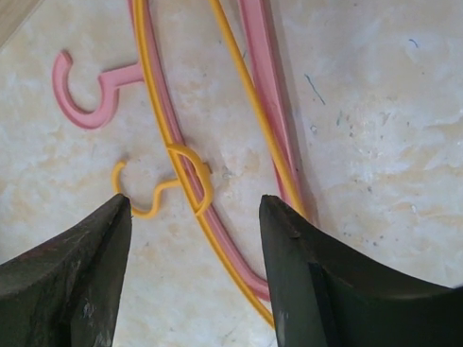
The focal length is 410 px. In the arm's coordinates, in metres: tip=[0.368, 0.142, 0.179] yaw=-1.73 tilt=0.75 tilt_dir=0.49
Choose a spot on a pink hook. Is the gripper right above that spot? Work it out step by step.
Pink hook: at (126, 76)
Where the gripper would land: (314, 116)
Gap right in the image ≈ -0.163 m
Gap up in the image ≈ 0.016 m
Image right, in the arm's axes = (cos(yaw), sin(yaw)) = (cos(-1.73), sin(-1.73)) = (-0.159, -0.987)
Image up, in the arm's axes = (-sin(yaw), cos(yaw)) = (0.987, -0.159)
Move = gap right * image right + gap up * image up = -0.163 * (-0.159, -0.987) + 0.016 * (0.987, -0.159) = (0.042, 0.158) m
Target = tip + move = (0.368, 0.142) + (0.042, 0.158) = (0.410, 0.300) m
Length of the move = sqrt(0.042^2 + 0.158^2) = 0.163 m
Lined up (within 0.02 m)? 0.163 >= 0.02, so no
